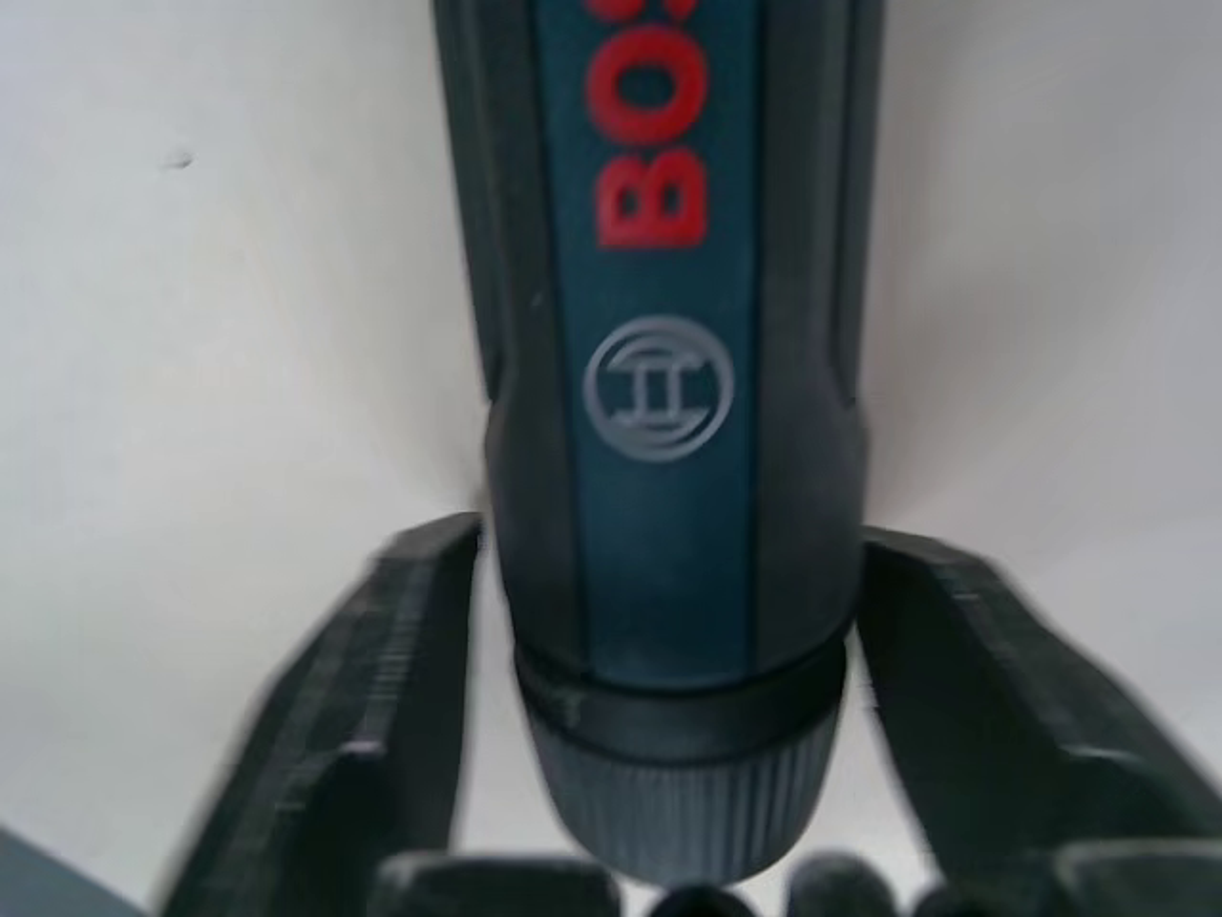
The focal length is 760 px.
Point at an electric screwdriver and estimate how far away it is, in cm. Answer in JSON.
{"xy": [663, 157], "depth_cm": 5.6}
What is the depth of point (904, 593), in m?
0.081
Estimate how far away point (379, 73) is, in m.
0.071
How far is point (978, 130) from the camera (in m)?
0.072
